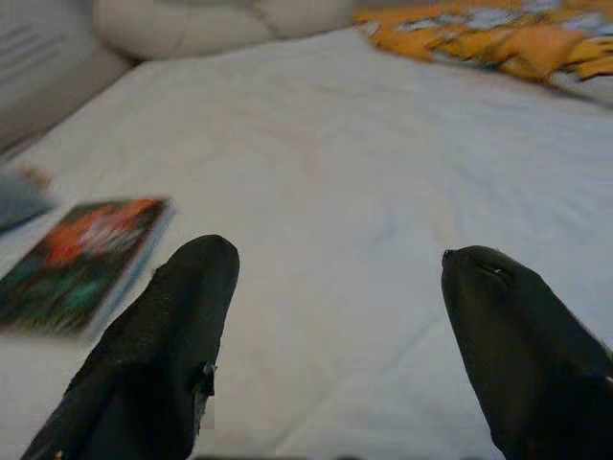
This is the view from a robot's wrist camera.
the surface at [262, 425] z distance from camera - 11.5in.
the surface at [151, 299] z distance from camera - 2.7in.
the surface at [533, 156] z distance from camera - 18.6in.
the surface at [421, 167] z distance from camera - 19.3in.
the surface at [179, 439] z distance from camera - 2.6in.
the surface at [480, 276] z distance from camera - 3.2in.
